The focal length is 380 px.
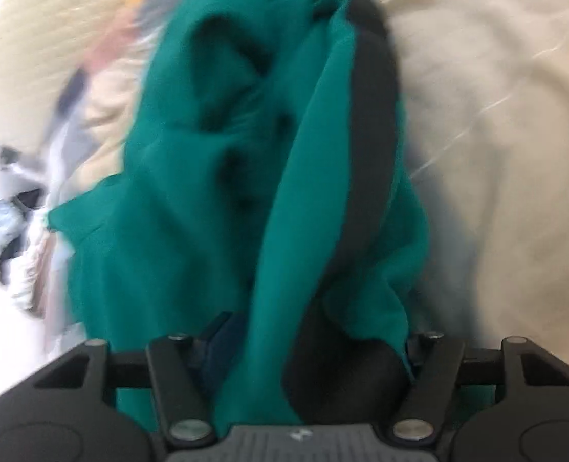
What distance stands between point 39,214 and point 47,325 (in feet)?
2.022

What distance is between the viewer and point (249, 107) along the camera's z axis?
0.759 feet

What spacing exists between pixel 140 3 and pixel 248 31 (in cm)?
53.7

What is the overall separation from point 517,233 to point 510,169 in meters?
0.030

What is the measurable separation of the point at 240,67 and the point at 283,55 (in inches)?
1.20

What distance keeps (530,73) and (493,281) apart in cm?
10.4

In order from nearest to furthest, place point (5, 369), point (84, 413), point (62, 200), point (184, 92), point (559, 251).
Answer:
point (84, 413)
point (559, 251)
point (184, 92)
point (62, 200)
point (5, 369)

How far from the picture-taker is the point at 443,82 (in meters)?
0.187

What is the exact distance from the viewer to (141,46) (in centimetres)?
63.2

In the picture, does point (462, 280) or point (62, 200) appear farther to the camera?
point (62, 200)

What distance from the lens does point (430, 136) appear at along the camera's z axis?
7.26 inches

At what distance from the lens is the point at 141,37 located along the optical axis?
621mm

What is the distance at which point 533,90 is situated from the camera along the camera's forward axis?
0.471 ft

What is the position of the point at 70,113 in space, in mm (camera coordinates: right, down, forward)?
(-543, -295, 819)

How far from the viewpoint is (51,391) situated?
0.199 feet

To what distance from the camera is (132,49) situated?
651 mm

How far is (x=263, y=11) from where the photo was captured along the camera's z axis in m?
0.238

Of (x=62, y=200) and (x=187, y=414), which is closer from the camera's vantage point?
(x=187, y=414)

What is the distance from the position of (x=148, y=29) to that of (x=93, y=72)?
0.226 metres

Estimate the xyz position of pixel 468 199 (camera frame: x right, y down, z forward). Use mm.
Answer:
(85, -15, 160)

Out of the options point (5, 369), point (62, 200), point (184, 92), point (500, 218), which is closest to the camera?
point (500, 218)

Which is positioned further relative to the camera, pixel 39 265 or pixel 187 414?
pixel 39 265

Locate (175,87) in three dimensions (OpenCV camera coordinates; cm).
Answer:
(-7.0, -9.1, 22.4)
